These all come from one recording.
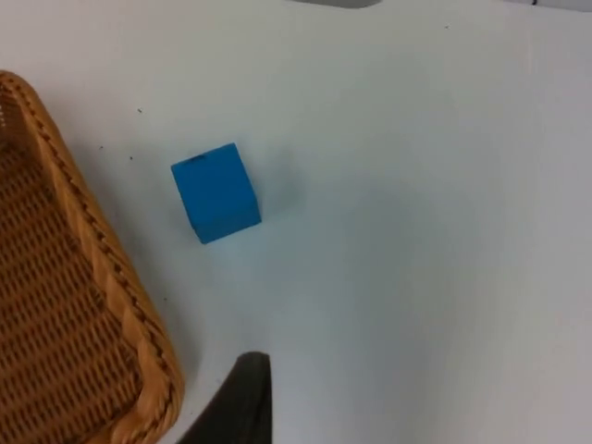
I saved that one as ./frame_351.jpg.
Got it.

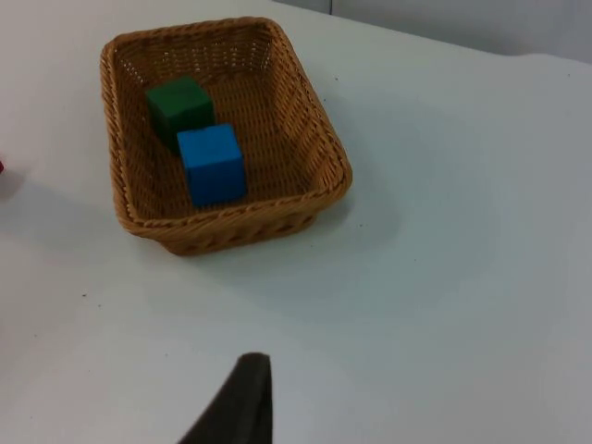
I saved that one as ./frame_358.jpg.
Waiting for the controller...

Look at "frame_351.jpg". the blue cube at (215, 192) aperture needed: 0.049 m
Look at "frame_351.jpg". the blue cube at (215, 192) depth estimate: 0.399 m
